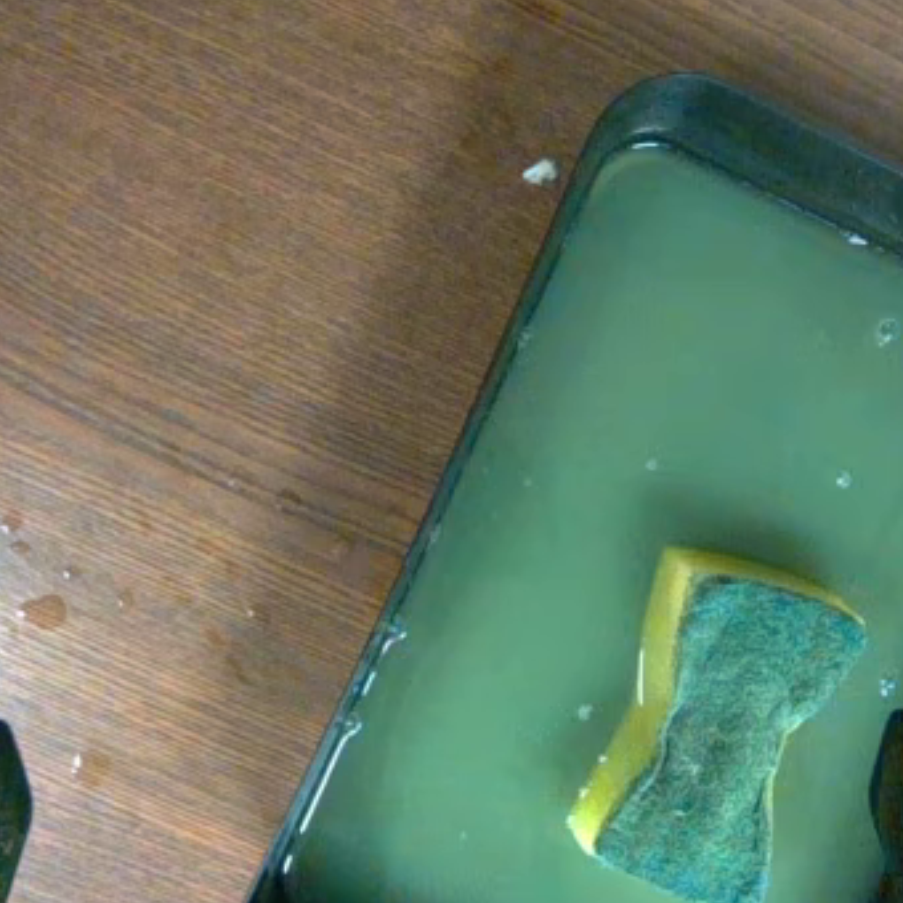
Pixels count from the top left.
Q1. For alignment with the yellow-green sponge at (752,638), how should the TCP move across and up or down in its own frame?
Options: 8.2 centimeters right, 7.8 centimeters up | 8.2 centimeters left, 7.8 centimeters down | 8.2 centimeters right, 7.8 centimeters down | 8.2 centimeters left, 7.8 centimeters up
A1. 8.2 centimeters right, 7.8 centimeters down

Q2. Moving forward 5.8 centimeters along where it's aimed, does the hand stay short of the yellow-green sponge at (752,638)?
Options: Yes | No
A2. Yes

